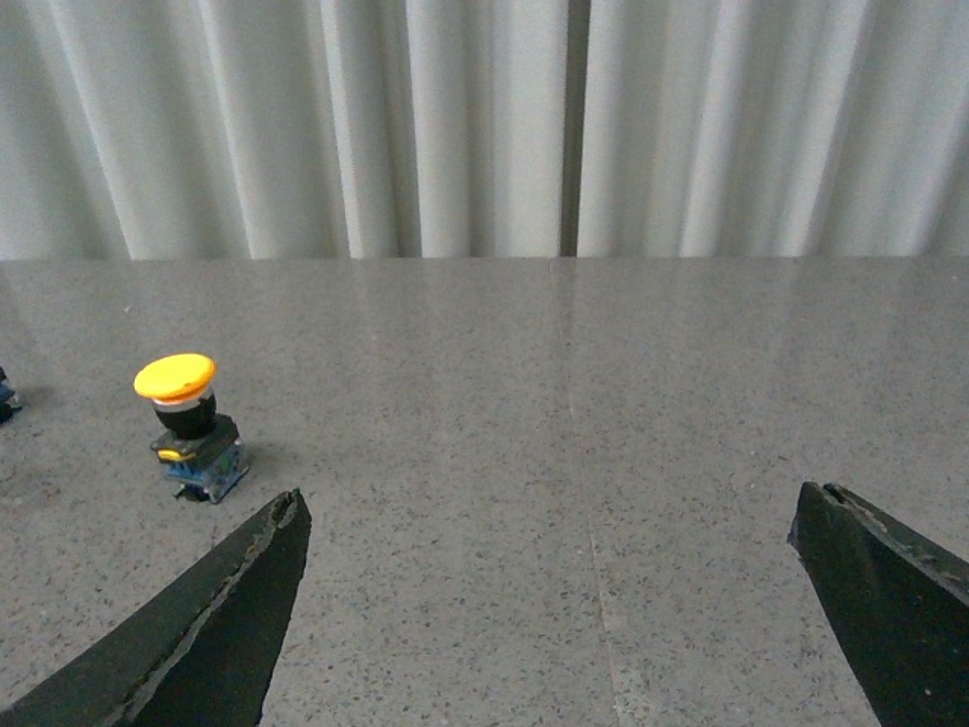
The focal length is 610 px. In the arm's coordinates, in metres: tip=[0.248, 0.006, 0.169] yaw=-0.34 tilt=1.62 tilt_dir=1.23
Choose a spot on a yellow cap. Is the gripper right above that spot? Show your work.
Yellow cap: at (179, 377)
Going straight down, the gripper lands: below the picture
Error right in the picture ~ -0.169 m
Error up in the picture ~ 0.192 m
Picture right, in the arm's axes = (cos(yaw), sin(yaw)) = (cos(-0.34), sin(-0.34)) = (0.943, -0.333)
Picture up, in the arm's axes = (-sin(yaw), cos(yaw)) = (0.333, 0.943)
Move = error right * picture right + error up * picture up = -0.169 * (0.943, -0.333) + 0.192 * (0.333, 0.943) = (-0.095, 0.237) m
New position = tip + move = (0.248, 0.006) + (-0.095, 0.237) = (0.153, 0.243) m
Distance to move = sqrt((-0.095)**2 + 0.237**2) = 0.255 m
Lined up (within 0.02 m)? 0.255 >= 0.02, so no
